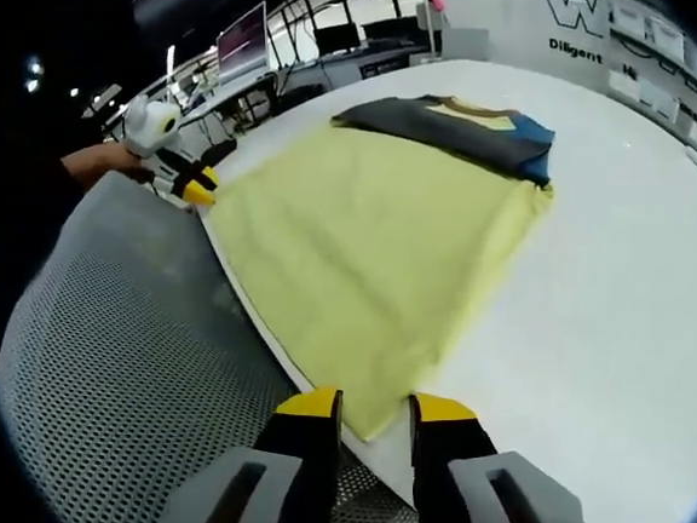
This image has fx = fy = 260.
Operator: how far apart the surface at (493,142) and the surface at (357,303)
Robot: Looks like 22.5 cm.
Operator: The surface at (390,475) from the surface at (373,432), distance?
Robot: It's about 2.5 cm.
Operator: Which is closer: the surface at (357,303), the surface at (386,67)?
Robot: The surface at (357,303), it seems.
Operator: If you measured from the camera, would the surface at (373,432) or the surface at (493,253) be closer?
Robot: The closer one is the surface at (373,432).
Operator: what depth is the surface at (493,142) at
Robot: Approximately 22.2 cm.
